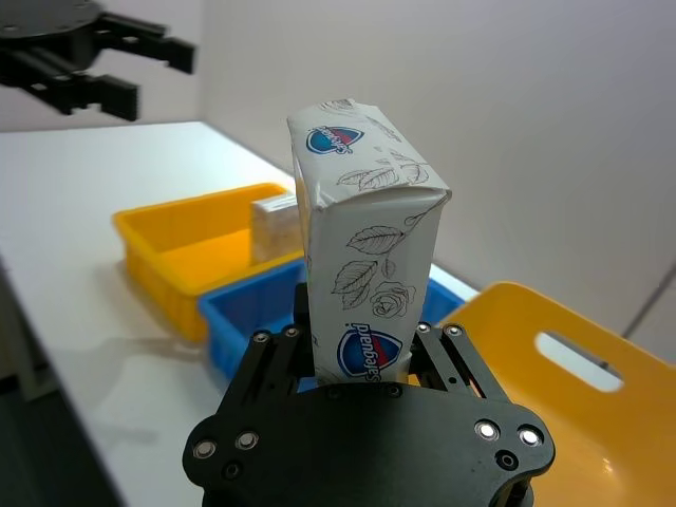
Which is at less depth: pixel (329, 183) or pixel (201, 318)?
Pixel (329, 183).
Which is at a greater distance from the camera, pixel (395, 153) or pixel (108, 440)?
Pixel (108, 440).
how far away is pixel (492, 456) from pixel (201, 318)
36.1cm.
